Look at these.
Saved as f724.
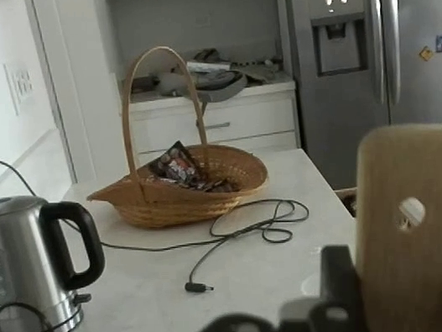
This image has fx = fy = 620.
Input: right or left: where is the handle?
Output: left
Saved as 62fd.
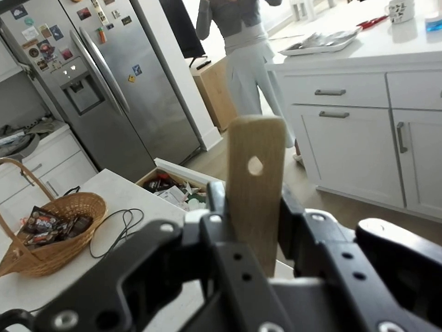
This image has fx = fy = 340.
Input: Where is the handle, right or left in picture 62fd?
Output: right
